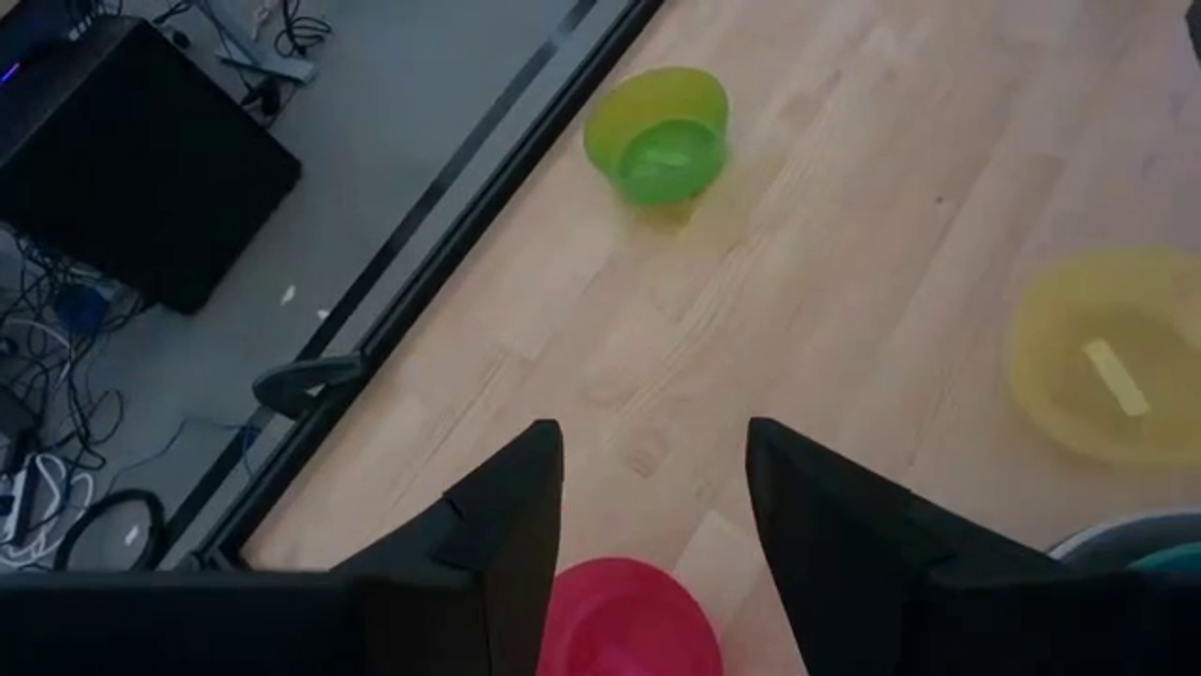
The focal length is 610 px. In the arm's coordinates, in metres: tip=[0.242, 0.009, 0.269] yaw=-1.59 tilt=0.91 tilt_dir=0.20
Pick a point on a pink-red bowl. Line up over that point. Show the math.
Pink-red bowl: pixel (629, 616)
Spot straight below the gripper: (760, 617)
Offset right in the image ≈ -0.076 m
Offset up in the image ≈ 0.004 m
Image right, in the arm's axes = (cos(yaw), sin(yaw)) = (cos(-1.59), sin(-1.59)) = (-0.019, -1.000)
Image up, in the arm's axes = (-sin(yaw), cos(yaw)) = (1.000, -0.019)
Move = offset right · image right + offset up · image up = -0.076 · (-0.019, -1.000) + 0.004 · (1.000, -0.019) = (0.005, 0.076) m
Goal = tip + move = (0.242, 0.009) + (0.005, 0.076) = (0.247, 0.085) m
Length of the move = √(0.005² + 0.076²) = 0.076 m
Lined up before moving (within 0.02 m)? 0.076 ≥ 0.02, so no
